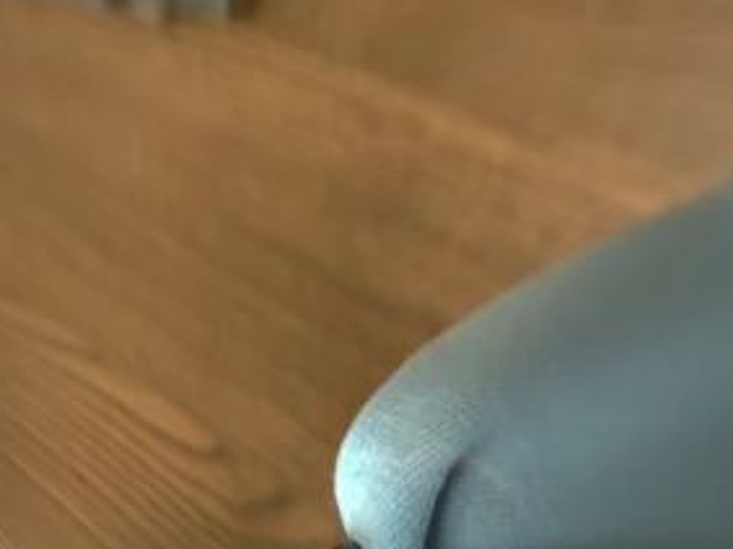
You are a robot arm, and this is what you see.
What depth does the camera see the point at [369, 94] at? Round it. 31 cm.
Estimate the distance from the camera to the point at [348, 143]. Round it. The point at [348, 143] sits about 32 cm away.
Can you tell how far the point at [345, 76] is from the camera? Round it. 32 cm from the camera.
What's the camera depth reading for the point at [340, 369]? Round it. Looks like 32 cm.
